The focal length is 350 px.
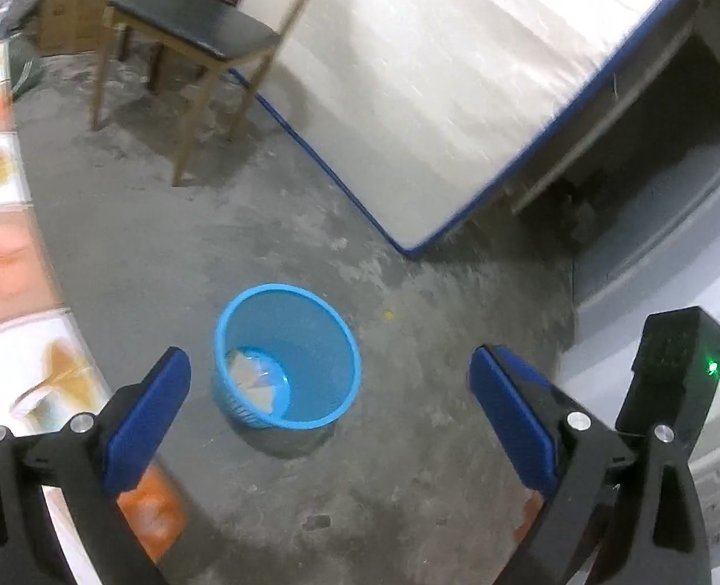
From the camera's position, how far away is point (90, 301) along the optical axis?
1.859 feet

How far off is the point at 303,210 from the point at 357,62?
554mm

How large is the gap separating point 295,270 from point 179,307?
1.110 feet

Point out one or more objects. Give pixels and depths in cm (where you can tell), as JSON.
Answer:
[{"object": "floor", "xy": [329, 518], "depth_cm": 63.6}, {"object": "black box", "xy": [679, 376]}]

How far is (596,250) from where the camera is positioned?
2660 millimetres

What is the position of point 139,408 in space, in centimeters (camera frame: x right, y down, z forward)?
(-5.5, 3.1, 7.3)

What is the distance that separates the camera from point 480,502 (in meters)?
0.868

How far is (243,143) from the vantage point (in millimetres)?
1075

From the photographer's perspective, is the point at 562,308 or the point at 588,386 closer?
the point at 588,386

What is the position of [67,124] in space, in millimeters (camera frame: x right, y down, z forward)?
(-868, -475, 681)

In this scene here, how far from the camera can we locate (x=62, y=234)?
1.892ft

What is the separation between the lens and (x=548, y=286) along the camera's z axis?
200.9cm

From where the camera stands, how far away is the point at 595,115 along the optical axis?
5.377ft

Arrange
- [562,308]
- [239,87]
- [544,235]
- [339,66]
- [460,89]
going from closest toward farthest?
1. [460,89]
2. [339,66]
3. [239,87]
4. [562,308]
5. [544,235]

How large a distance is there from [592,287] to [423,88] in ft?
6.715

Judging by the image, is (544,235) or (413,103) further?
(544,235)

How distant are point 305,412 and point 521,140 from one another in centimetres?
93.1

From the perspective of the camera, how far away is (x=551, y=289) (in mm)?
2023
